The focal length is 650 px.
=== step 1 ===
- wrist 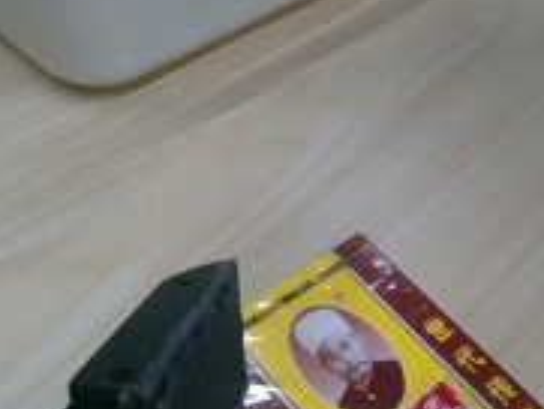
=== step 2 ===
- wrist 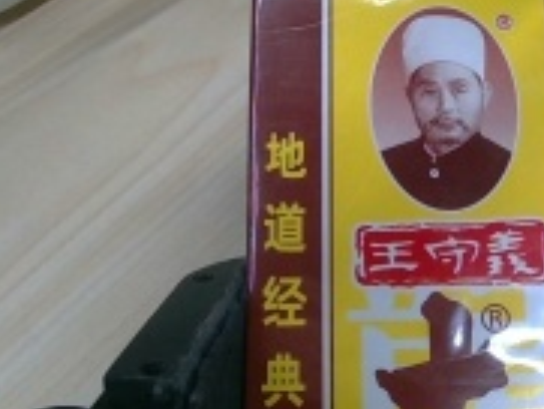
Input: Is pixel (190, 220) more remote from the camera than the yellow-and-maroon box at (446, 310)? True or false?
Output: true
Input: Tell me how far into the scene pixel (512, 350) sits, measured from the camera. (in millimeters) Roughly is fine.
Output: Pixel (512, 350) appears at a camera distance of 75 mm.
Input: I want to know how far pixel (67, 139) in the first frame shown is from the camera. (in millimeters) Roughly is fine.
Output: Pixel (67, 139) in the first frame shown is at a depth of 230 mm.
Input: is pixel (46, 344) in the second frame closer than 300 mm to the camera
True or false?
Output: true
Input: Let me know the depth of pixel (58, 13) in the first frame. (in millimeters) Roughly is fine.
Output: Along the camera's viewing axis, pixel (58, 13) in the first frame is 214 mm out.
